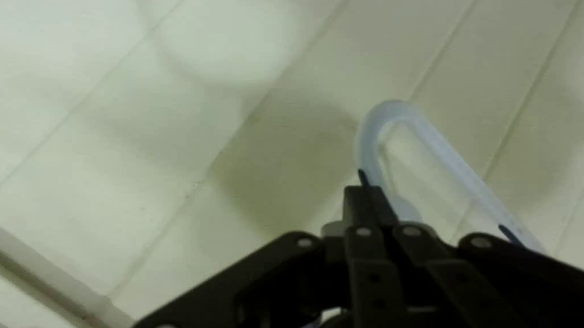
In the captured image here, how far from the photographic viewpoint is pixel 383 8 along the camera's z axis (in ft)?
1.070

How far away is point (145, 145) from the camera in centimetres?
25.1

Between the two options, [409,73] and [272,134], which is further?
[409,73]

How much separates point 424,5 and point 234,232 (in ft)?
0.772

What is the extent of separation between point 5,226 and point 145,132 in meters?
0.088

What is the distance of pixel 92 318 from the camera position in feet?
0.732

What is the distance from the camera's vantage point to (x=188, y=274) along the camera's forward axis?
244 millimetres

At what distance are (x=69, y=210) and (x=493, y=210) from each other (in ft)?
0.960

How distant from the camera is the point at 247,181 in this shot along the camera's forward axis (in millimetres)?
267

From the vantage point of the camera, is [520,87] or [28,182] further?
[520,87]

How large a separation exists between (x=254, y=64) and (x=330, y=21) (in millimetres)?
70

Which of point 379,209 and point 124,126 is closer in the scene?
point 379,209

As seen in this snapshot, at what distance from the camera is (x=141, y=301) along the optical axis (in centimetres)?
23.3

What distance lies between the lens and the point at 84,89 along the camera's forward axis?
0.809 ft

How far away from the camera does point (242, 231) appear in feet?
0.851

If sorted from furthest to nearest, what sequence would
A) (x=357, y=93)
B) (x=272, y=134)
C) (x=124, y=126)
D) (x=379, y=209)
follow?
(x=357, y=93) → (x=272, y=134) → (x=124, y=126) → (x=379, y=209)

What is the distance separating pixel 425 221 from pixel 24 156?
0.846 ft

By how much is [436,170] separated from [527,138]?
95 mm

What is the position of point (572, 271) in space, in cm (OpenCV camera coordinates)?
(7.2, 2.8, 10.8)

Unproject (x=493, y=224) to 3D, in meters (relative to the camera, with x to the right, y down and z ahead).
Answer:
(0.153, 0.046, 0.321)

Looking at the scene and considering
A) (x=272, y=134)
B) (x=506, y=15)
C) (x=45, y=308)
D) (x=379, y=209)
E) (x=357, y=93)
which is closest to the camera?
(x=379, y=209)

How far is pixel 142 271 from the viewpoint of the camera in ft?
0.775

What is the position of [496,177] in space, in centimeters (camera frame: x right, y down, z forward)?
(16.0, 1.0, 33.0)
